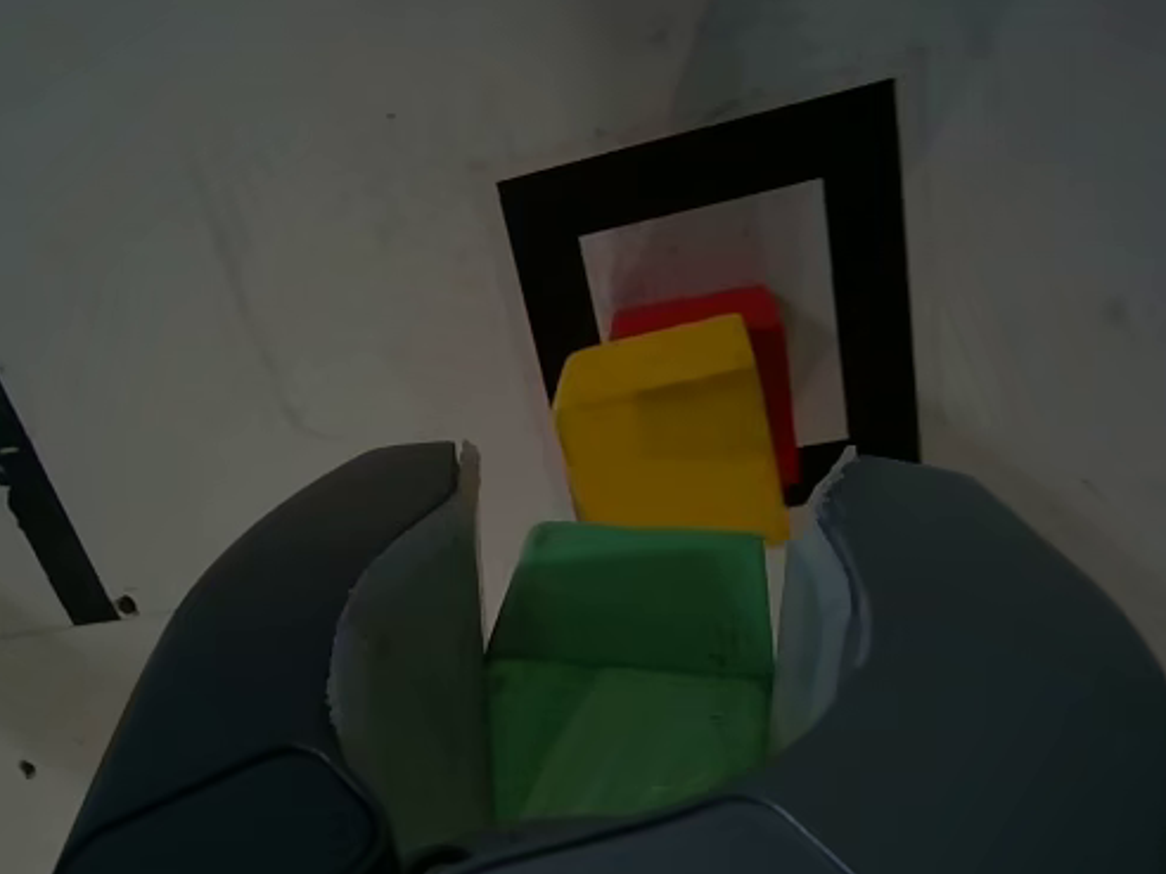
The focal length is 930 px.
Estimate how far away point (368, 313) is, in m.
0.26
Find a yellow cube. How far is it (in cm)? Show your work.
Location: (662, 432)
Opposite edges: (570, 469), (767, 425)
Size in pixels = √((767 − 570)² + (469 − 425)²) = 202 px
True size ≈ 4.0 cm
Distance = focal length × true size ÷ size in pixels = 930 × 4.0 ÷ 202 = 18.4 cm
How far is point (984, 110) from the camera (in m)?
0.21
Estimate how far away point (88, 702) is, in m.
0.35
